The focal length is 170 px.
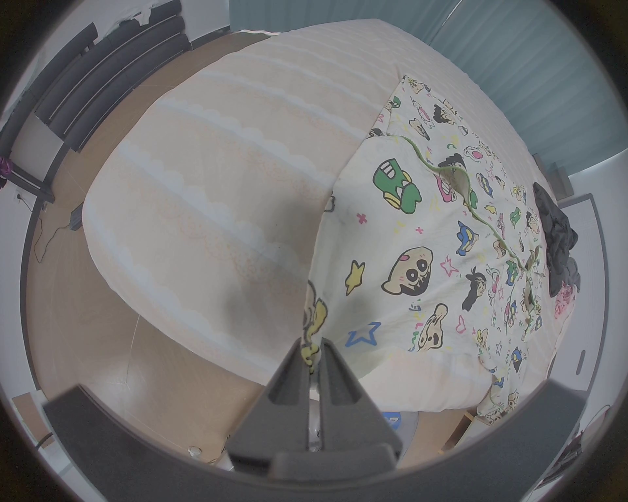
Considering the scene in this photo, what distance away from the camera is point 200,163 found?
122 mm

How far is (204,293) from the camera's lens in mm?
111

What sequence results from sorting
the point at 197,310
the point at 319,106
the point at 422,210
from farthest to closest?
the point at 319,106
the point at 422,210
the point at 197,310

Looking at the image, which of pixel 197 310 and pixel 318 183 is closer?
pixel 197 310

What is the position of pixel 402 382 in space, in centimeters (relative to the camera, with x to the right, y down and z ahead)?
(8.9, 13.2, 13.1)

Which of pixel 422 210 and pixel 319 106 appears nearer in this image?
pixel 422 210

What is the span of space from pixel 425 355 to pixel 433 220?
0.13m

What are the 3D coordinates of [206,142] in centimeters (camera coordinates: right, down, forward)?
(-10.1, -10.2, 12.6)

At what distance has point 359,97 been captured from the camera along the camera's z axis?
176 mm

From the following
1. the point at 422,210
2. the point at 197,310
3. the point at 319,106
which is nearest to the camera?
the point at 197,310

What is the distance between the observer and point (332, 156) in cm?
14.8

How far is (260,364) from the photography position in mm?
118

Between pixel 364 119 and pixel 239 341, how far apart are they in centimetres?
26.3

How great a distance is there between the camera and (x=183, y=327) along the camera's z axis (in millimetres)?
110

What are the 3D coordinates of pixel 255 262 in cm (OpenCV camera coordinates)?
(-4.2, 0.8, 11.9)

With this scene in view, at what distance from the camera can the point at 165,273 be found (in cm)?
10.7

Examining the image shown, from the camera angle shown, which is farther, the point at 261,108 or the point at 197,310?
the point at 261,108

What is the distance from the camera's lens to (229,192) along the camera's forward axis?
4.85 inches

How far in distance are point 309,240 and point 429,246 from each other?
104 millimetres

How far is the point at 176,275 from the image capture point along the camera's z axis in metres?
0.11

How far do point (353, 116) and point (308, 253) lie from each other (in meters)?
0.17

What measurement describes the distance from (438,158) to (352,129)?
0.11 meters

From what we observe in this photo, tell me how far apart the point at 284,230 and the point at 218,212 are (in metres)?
0.05
